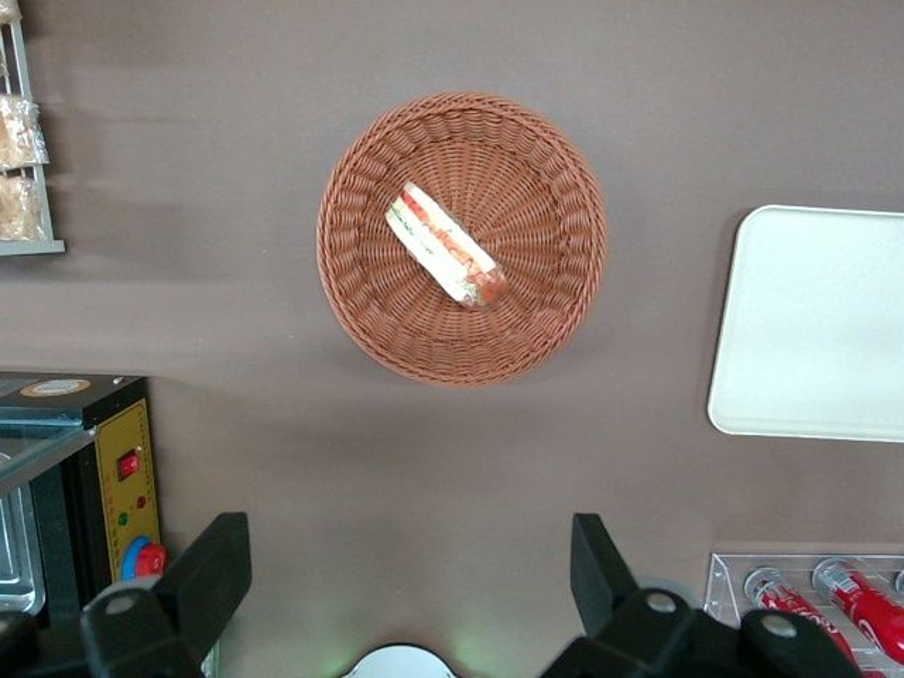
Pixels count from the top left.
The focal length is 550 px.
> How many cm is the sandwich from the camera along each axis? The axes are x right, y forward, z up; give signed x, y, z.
(-1.0, 50.8, 9.1)
